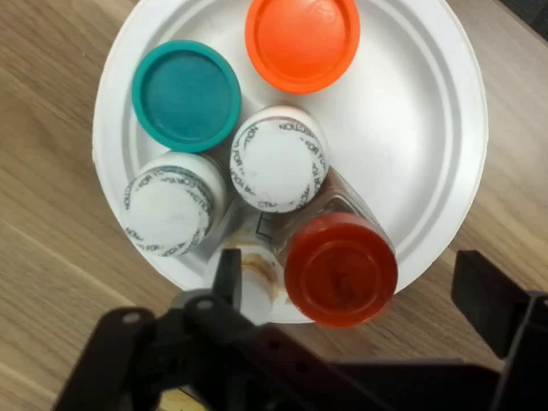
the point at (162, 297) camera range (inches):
11
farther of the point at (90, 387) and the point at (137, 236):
point at (137, 236)
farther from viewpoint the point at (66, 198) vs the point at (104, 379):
point at (66, 198)
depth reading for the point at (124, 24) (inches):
9
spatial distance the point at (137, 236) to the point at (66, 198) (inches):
5
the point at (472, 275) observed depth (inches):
6
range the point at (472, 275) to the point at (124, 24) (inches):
8
